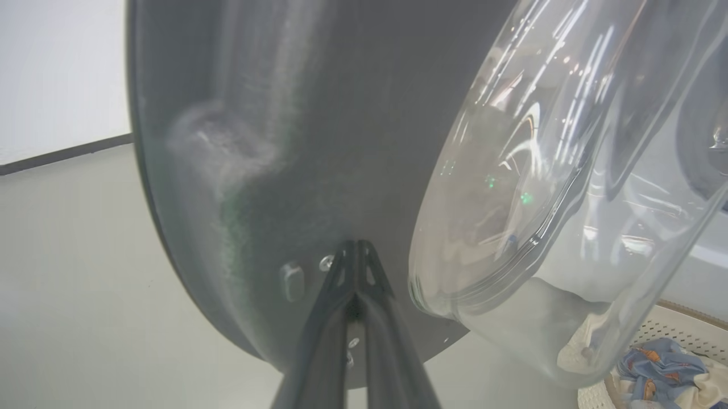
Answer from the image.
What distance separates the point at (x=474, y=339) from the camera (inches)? 21.3 inches
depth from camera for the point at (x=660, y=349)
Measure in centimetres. 44.6 centimetres
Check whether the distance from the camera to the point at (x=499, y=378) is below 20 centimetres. no
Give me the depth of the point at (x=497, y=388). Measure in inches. 19.0 inches
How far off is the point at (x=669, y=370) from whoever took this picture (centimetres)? 41.2 centimetres
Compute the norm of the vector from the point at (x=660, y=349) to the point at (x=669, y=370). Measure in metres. 0.041 metres
